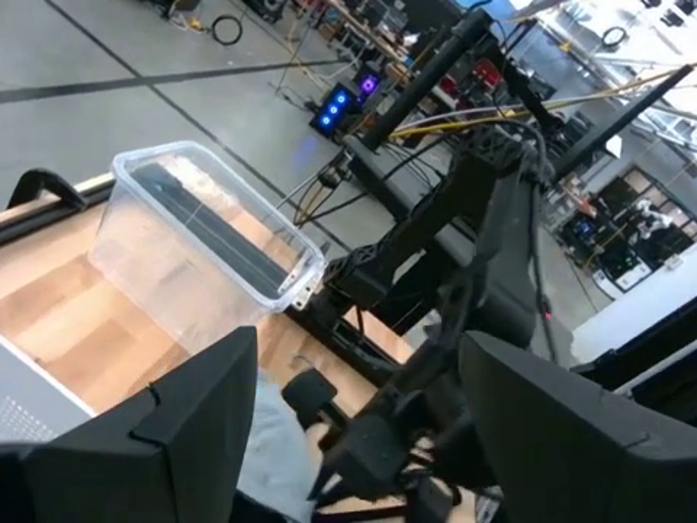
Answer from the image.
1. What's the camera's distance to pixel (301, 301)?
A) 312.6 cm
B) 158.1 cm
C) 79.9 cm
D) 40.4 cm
C
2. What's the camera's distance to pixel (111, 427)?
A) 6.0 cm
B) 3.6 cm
A
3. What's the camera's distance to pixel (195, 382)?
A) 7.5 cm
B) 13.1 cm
A
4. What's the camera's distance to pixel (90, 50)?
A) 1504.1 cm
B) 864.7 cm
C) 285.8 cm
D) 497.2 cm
C
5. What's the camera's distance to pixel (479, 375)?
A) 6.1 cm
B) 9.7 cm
B
